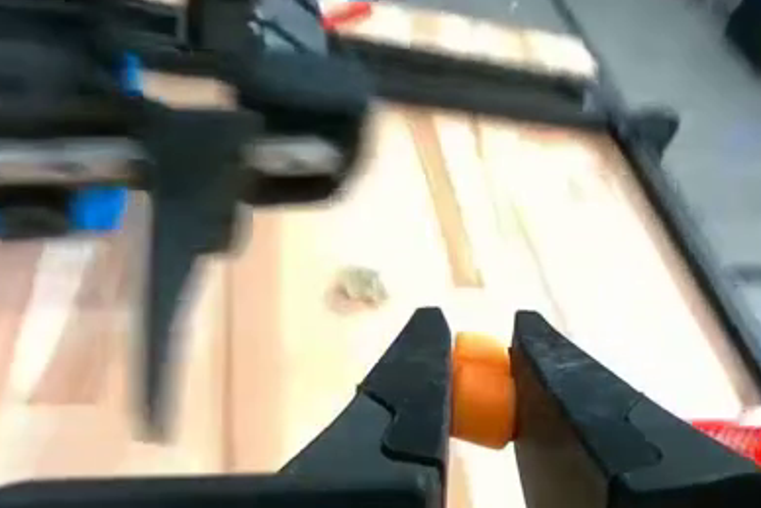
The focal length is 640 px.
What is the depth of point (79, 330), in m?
0.323
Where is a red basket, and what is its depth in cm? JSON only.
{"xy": [756, 438], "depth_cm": 34.9}
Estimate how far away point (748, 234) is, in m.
2.177
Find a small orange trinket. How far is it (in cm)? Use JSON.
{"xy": [481, 385], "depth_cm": 9.4}
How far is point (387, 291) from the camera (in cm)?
40.5
